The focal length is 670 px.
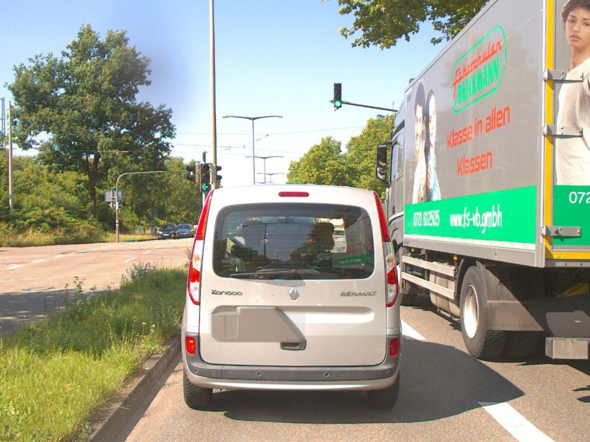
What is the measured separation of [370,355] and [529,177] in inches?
79.6

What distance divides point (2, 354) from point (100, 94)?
67.3m

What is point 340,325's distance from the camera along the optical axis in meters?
4.95

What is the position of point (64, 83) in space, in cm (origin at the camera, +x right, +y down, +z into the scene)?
(-2484, -1417, 7202)

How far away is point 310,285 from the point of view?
4.95 m

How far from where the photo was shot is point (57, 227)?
49.5 meters

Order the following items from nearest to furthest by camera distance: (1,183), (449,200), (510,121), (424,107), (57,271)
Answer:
(510,121)
(449,200)
(424,107)
(57,271)
(1,183)

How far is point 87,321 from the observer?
8204 mm

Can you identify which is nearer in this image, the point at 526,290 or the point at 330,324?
the point at 330,324

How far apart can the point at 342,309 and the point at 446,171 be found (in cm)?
446

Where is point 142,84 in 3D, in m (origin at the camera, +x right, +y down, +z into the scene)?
(-16.32, -13.90, 71.40)

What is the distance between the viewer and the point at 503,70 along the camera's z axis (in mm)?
6848

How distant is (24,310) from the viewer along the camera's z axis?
12.1 m

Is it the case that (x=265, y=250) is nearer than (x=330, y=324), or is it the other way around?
(x=330, y=324)

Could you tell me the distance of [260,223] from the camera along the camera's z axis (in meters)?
6.73

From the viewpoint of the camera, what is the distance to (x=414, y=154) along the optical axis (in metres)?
11.2

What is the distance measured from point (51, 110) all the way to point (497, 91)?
6872 centimetres

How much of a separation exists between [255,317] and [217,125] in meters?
18.9

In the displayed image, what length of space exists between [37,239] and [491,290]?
143 feet

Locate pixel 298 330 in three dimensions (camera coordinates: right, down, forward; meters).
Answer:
(0.02, 0.76, 4.89)

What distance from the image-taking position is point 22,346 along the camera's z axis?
264 inches

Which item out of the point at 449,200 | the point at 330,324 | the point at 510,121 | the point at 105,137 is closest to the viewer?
the point at 330,324
